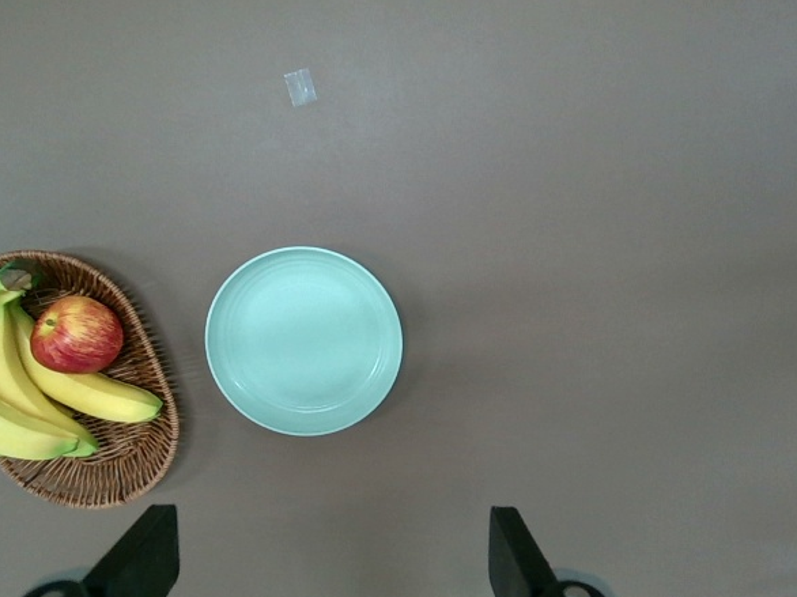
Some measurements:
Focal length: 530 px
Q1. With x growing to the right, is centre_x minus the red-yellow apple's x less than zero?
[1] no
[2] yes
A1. [1] no

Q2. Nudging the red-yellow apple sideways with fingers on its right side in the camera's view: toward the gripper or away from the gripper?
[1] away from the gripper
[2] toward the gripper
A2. [1] away from the gripper

